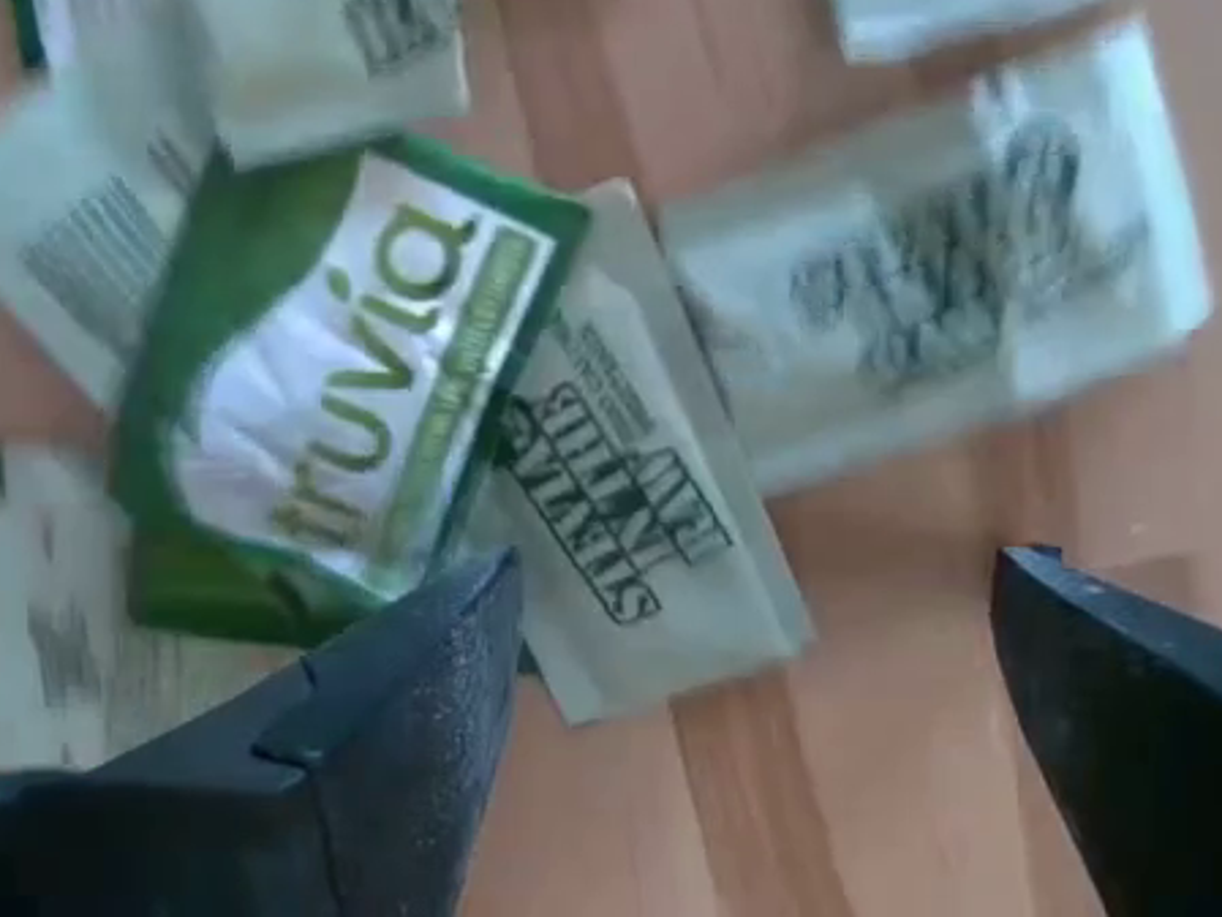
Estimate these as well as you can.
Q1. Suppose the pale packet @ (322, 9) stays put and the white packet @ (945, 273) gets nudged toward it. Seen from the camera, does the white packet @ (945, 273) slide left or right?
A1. Left

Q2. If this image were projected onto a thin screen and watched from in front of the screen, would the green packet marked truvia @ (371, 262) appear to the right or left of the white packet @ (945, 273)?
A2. Left

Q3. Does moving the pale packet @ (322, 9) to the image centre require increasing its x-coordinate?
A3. Yes

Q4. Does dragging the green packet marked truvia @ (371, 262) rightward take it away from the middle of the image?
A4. No

